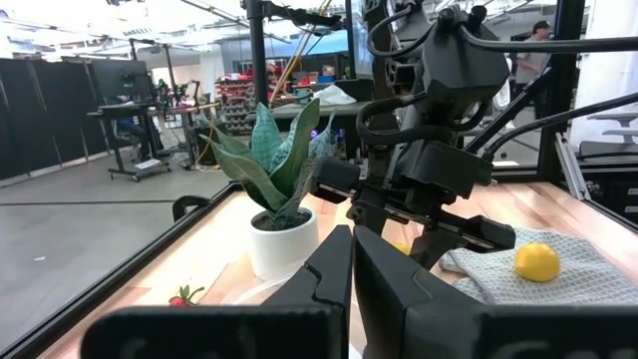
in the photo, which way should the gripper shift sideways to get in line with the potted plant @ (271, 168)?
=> Left.
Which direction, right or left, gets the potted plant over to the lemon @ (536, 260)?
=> Right.
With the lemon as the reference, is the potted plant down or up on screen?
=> Up.
